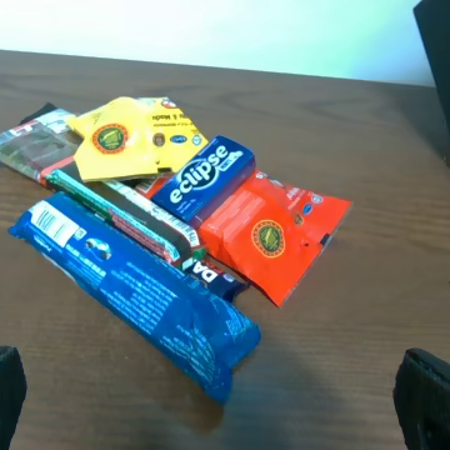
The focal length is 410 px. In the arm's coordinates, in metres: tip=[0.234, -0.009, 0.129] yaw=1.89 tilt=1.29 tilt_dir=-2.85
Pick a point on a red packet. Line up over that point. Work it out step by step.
Red packet: at (266, 233)
Where the gripper would land: below the image
Offset right in the image ≈ 0.054 m
Offset up in the image ≈ 0.166 m
Image right, in the arm's axes = (cos(yaw), sin(yaw)) = (cos(1.89), sin(1.89)) = (-0.314, 0.949)
Image up, in the arm's axes = (-sin(yaw), cos(yaw)) = (-0.949, -0.314)
Move = offset right × image right + offset up × image up = 0.054 × (-0.314, 0.949) + 0.166 × (-0.949, -0.314) = (-0.174, -0.001) m
New position = tip + move = (0.234, -0.009) + (-0.174, -0.001) = (0.060, -0.010) m
Length of the move = √((-0.174)² + (-0.001)²) = 0.174 m
Lined up to begin with (within 0.02 m)? 0.174 ≥ 0.02, so no
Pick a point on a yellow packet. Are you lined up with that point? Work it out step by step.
Yellow packet: at (138, 131)
Where the gripper would land: below the image
Offset right in the image ≈ -0.047 m
Offset up in the image ≈ 0.230 m
Image right, in the arm's axes = (cos(yaw), sin(yaw)) = (cos(1.89), sin(1.89)) = (-0.314, 0.949)
Image up, in the arm's axes = (-sin(yaw), cos(yaw)) = (-0.949, -0.314)
Move = offset right × image right + offset up × image up = -0.047 × (-0.314, 0.949) + 0.230 × (-0.949, -0.314) = (-0.204, -0.117) m
New position = tip + move = (0.234, -0.009) + (-0.204, -0.117) = (0.030, -0.126) m
Length of the move = √((-0.204)² + (-0.117)²) = 0.235 m
Lined up (within 0.02 m)? 0.235 ≥ 0.02, so no
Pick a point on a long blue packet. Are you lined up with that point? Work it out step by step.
Long blue packet: at (183, 318)
Where the gripper would land: below the image
Offset right in the image ≈ -0.003 m
Offset up in the image ≈ 0.085 m
Image right, in the arm's axes = (cos(yaw), sin(yaw)) = (cos(1.89), sin(1.89)) = (-0.314, 0.949)
Image up, in the arm's axes = (-sin(yaw), cos(yaw)) = (-0.949, -0.314)
Move = offset right × image right + offset up × image up = -0.003 × (-0.314, 0.949) + 0.085 × (-0.949, -0.314) = (-0.080, -0.030) m
New position = tip + move = (0.234, -0.009) + (-0.080, -0.030) = (0.154, -0.039) m
Length of the move = √((-0.080)² + (-0.030)²) = 0.085 m
Lined up (within 0.02 m)? 0.085 ≥ 0.02, so no
